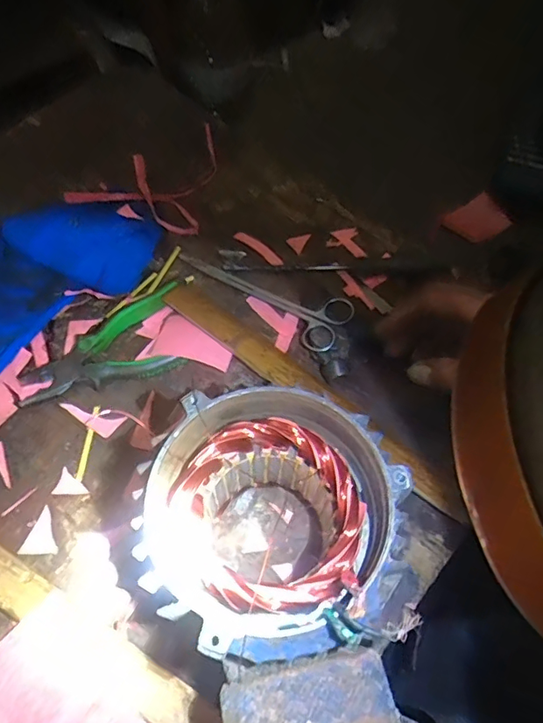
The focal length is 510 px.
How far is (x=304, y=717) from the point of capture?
26.7 cm

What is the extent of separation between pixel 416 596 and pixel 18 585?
31.2 cm

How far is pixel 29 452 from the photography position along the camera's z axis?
0.460 metres

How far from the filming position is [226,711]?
27.1 centimetres

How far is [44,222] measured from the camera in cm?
52.6

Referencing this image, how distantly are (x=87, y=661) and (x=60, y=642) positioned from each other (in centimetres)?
2.5

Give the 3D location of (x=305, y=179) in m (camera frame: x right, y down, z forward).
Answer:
(0.042, -0.227, 0.639)

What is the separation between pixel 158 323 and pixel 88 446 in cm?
14.4

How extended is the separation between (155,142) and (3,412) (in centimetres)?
39.1

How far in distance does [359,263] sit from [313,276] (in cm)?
5.2

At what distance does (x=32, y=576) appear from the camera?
40.0cm

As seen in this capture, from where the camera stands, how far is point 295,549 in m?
0.427

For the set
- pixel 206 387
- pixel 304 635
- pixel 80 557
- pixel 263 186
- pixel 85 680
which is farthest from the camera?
pixel 263 186

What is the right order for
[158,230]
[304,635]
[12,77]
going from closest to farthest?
[304,635], [158,230], [12,77]

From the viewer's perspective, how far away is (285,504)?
445 millimetres

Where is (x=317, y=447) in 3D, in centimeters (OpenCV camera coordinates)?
(2.9, 5.4, 32.3)

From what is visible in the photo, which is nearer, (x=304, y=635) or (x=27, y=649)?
(x=304, y=635)

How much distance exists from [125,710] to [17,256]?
0.408 metres

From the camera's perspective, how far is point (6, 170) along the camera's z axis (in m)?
0.668

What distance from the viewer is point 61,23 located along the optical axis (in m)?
1.161

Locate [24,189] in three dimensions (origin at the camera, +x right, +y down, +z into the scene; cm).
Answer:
(-32.6, -22.7, 67.7)

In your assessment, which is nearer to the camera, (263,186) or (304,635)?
(304,635)

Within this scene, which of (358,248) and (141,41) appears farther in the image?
(141,41)
